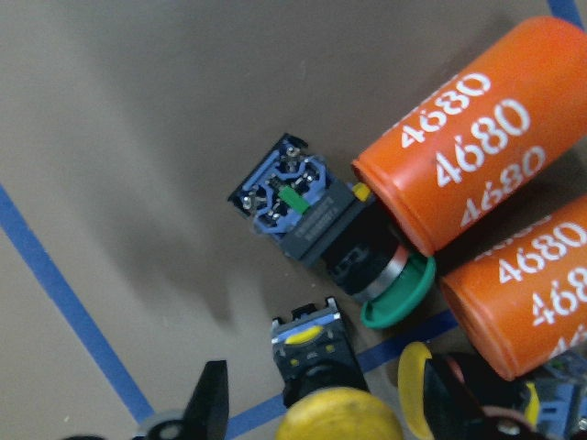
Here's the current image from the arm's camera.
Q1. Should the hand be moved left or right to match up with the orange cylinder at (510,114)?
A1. Right

